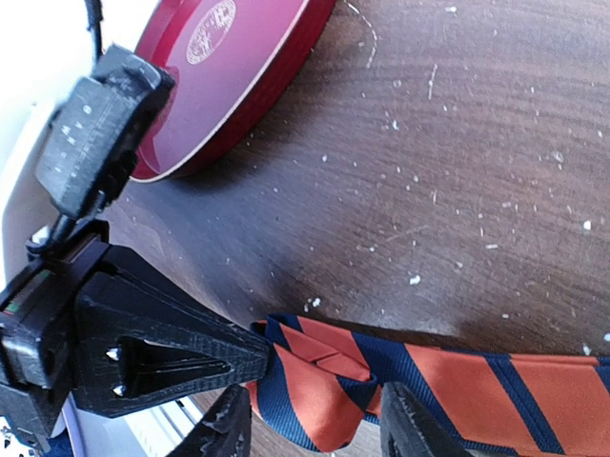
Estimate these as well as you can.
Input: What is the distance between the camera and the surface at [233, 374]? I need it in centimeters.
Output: 12.3 centimeters from the camera.
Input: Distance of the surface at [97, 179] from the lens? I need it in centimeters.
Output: The camera is 8.1 centimeters from the surface at [97, 179].
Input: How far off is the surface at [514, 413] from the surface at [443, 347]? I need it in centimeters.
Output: roughly 4.0 centimeters
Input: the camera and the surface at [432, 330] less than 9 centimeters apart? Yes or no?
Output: No
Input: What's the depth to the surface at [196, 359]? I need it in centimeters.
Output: Around 12.4 centimeters.
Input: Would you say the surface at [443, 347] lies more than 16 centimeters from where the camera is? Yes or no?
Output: No
